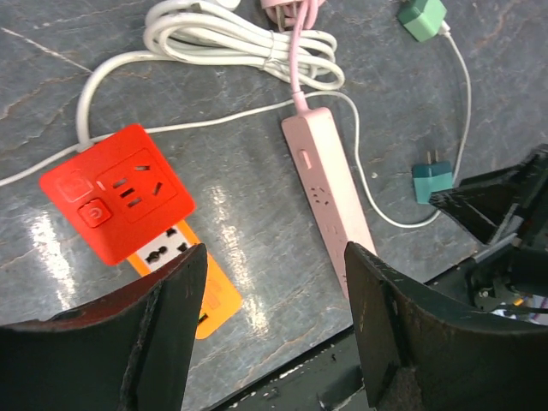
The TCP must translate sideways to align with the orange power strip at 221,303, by 4.5 cm left.
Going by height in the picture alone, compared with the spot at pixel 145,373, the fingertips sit higher.
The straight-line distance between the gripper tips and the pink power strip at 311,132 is 14.6 cm.
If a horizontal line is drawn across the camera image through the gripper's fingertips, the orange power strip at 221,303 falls below it.
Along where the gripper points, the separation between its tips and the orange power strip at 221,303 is 3.1 cm.
